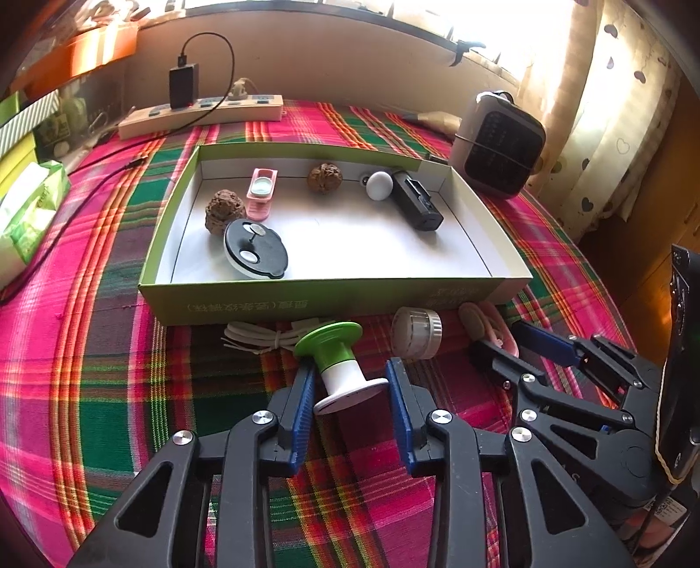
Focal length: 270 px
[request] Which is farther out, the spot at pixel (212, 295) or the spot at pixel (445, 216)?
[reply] spot at pixel (445, 216)
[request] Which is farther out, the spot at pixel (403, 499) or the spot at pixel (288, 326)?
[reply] spot at pixel (288, 326)
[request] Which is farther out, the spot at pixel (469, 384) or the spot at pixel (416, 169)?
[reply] spot at pixel (416, 169)
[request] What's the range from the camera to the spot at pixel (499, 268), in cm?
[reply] 19.4
